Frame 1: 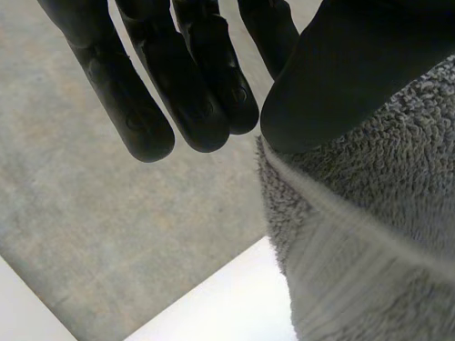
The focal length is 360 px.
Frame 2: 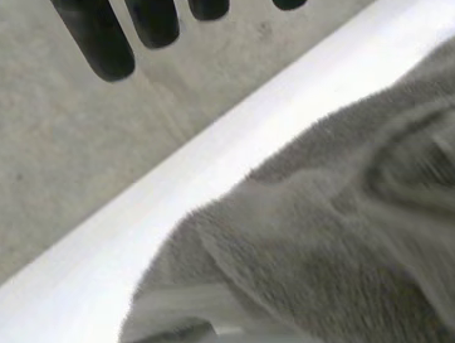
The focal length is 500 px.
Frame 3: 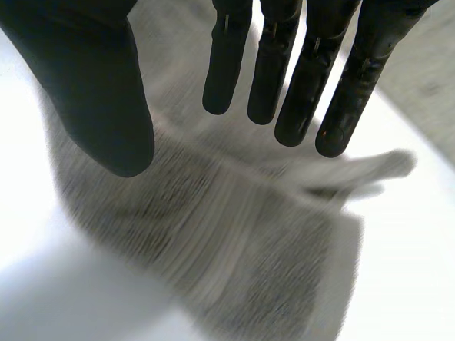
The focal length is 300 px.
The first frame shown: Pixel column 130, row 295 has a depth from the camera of 714 millimeters.
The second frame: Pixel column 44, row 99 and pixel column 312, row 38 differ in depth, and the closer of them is pixel column 44, row 99.
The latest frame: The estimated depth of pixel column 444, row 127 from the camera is 594 millimeters.
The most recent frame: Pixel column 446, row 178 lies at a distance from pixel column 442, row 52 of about 240 millimeters.
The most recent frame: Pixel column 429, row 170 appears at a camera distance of 551 millimeters.
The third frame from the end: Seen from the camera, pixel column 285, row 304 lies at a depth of 535 millimeters.
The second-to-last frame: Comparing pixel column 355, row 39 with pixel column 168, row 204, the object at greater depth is pixel column 355, row 39.
